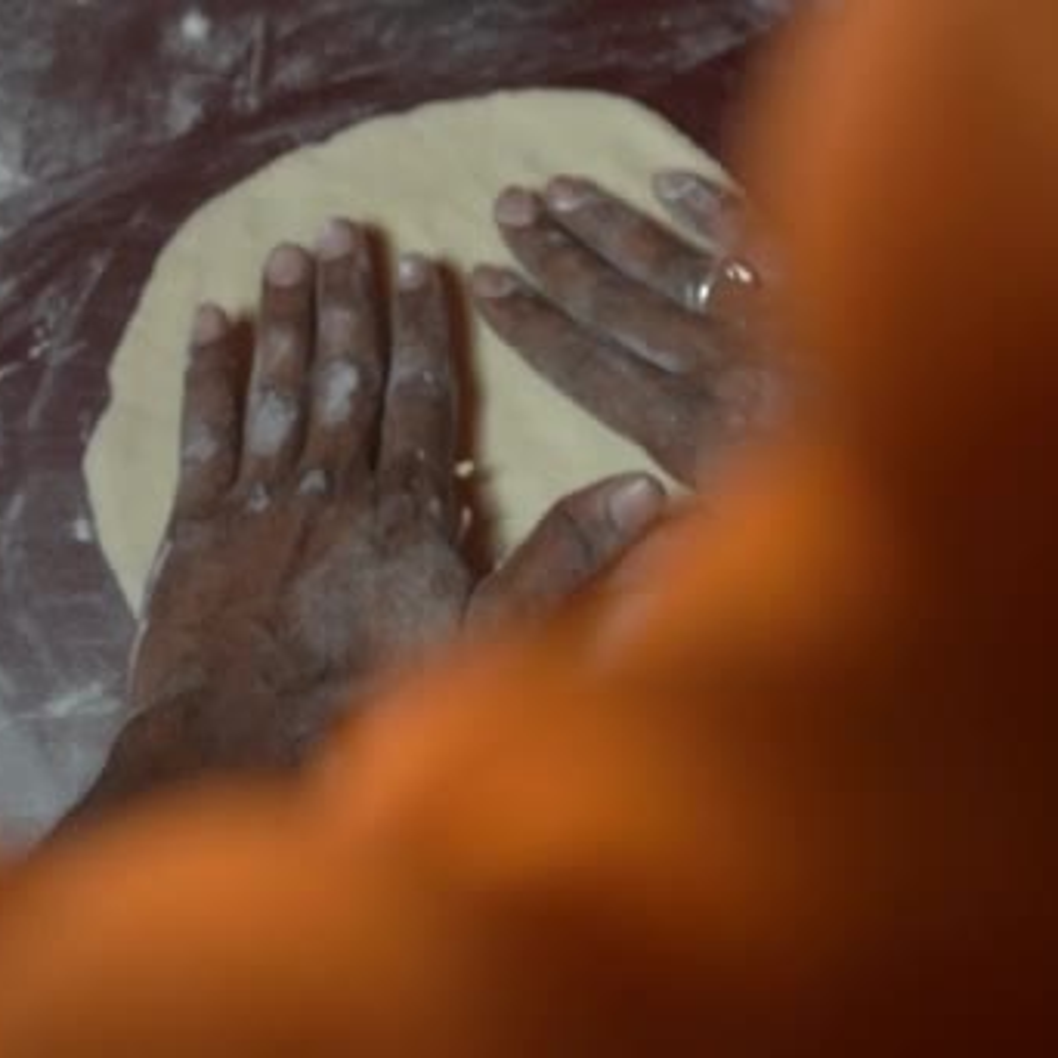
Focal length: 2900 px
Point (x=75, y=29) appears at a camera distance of 90 cm.
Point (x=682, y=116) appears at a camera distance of 87 cm.
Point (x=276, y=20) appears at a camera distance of 90 cm.
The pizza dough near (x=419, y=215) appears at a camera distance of 85 cm.
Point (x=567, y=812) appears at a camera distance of 43 cm.
